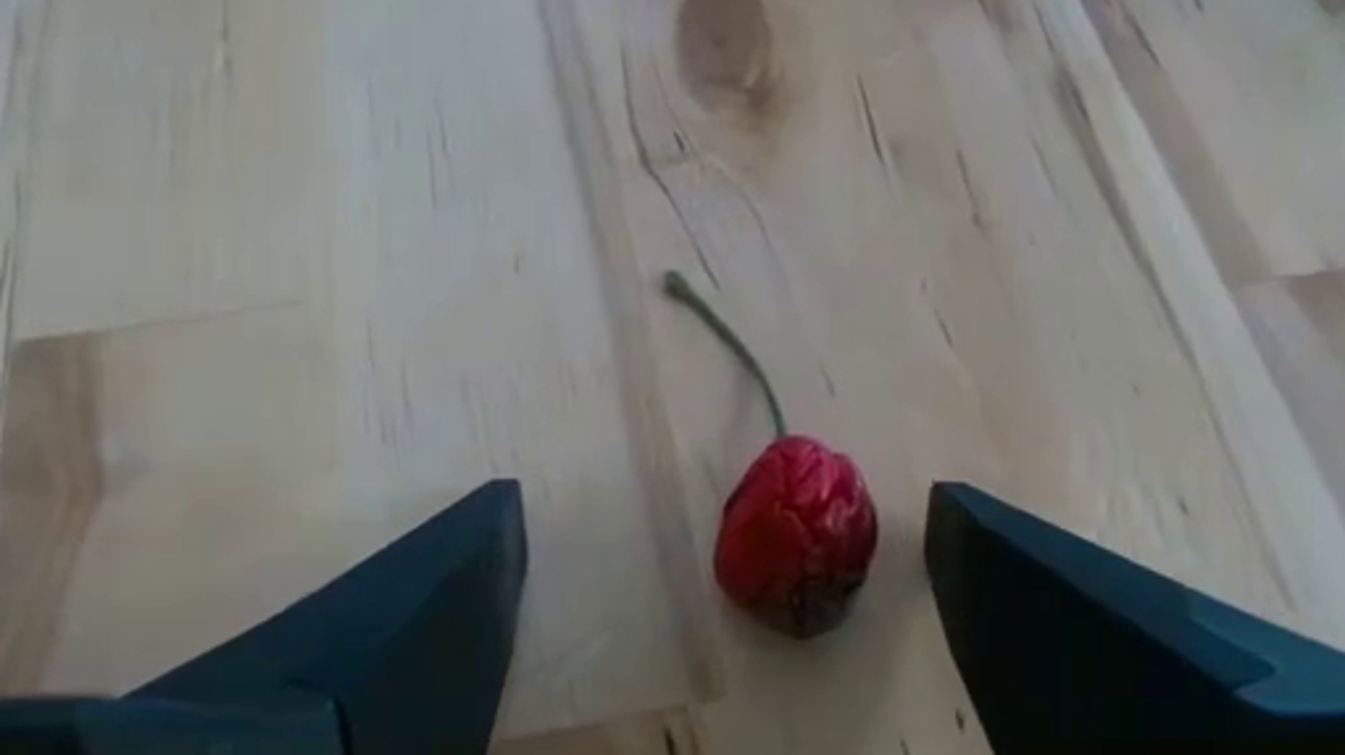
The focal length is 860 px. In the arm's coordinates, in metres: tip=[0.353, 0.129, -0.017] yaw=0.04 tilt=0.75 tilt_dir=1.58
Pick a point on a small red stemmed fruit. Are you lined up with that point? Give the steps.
Small red stemmed fruit: pixel (801, 524)
Where the gripper would land if lowered straight down: (730, 519)
Error right in the picture ≈ 0.007 m
Error up in the picture ≈ -0.003 m
Picture right, in the arm's axes = (cos(yaw), sin(yaw)) = (cos(0.04), sin(0.04)) = (0.999, 0.040)
Picture up, in the arm's axes = (-sin(yaw), cos(yaw)) = (-0.040, 0.999)
Move = error right × picture right + error up × picture up = 0.007 × (0.999, 0.040) + (-0.003) × (-0.040, 0.999) = (0.007, -0.003) m
Target = tip + move = (0.353, 0.129) + (0.007, -0.003) = (0.360, 0.126) m
Distance to move = √(0.007² + (-0.003)²) = 0.008 m
Lined up (within 0.02 m)? 0.008 < 0.02, so yes
